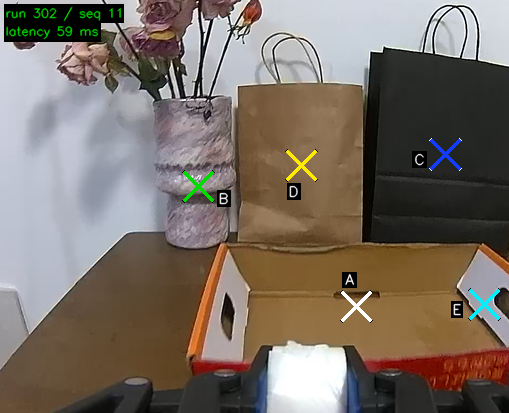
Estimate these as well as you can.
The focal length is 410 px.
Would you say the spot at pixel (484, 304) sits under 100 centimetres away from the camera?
yes

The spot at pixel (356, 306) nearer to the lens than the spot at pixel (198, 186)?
yes

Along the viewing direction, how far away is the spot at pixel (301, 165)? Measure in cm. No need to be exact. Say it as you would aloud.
sixty-six centimetres

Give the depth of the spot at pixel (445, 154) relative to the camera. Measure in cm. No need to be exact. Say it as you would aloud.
fifty-nine centimetres

